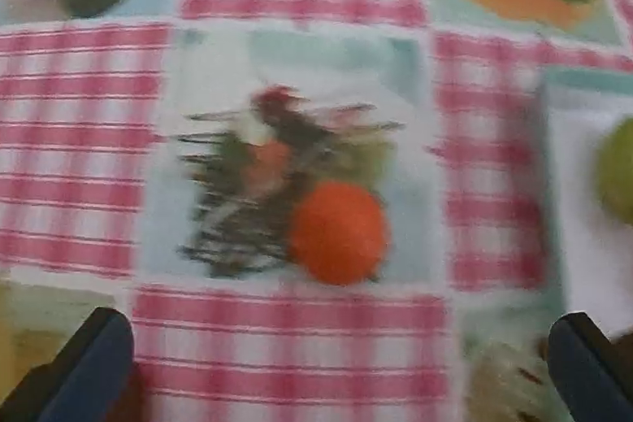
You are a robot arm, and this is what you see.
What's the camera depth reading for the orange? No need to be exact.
16 centimetres
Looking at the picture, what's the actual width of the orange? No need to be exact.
3 centimetres
